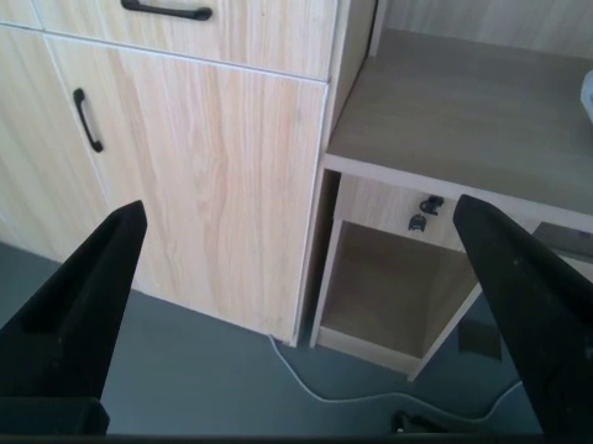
Question: whether the spot at pixel (137, 391) is farther from the viewer than the spot at pixel (551, 339)
Yes or no?
Answer: yes

Question: Which of these is closer to the viewer: the spot at pixel (298, 413) or the spot at pixel (229, 127)?
Answer: the spot at pixel (229, 127)

Question: What distance separates the spot at pixel (188, 311) from the camera?
Answer: 120.6 centimeters

Question: So which is further, the spot at pixel (208, 344) or the spot at pixel (246, 54)?
Answer: the spot at pixel (208, 344)

Question: How far is the spot at pixel (208, 344) from the spot at pixel (229, 127)?
Answer: 73.7 centimeters

